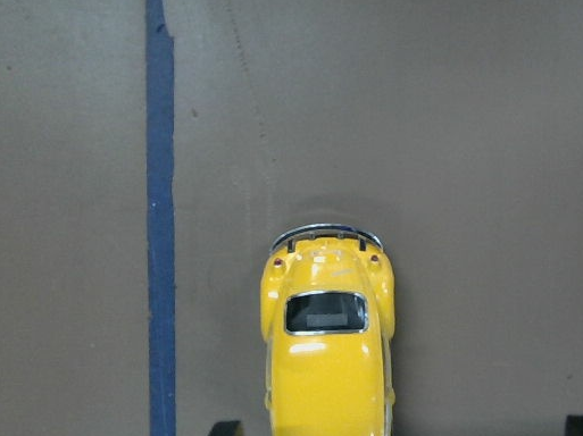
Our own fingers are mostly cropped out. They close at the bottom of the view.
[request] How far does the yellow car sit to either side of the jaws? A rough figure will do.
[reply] 23 mm left
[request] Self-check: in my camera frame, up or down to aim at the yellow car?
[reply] Up
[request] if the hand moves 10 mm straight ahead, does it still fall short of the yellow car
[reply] Yes
